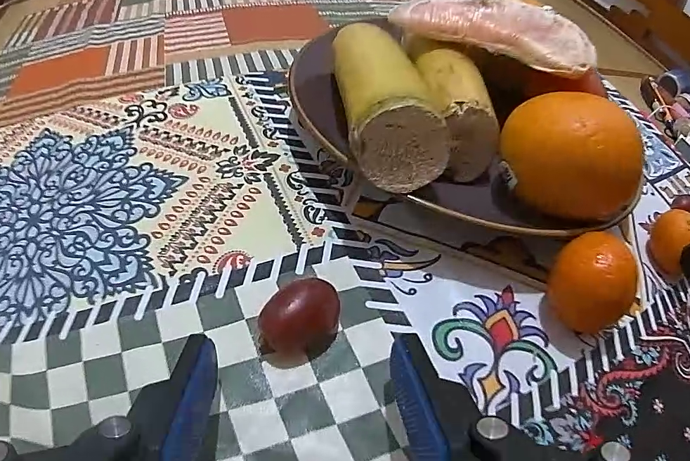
Query: If the small dark red fruit at pixel (298, 316) got shoved away from the peeled pomelo segment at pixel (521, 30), would it move to the right from the camera's view?
Result: no
Query: If this photo were flipped horizontally, left to right, would the peeled pomelo segment be on the right or left side of the small dark red fruit at pixel (298, 316)?
Result: left
Query: Cutting away the image from the bottom up, is the small dark red fruit at pixel (298, 316) gone before the peeled pomelo segment?
Result: yes
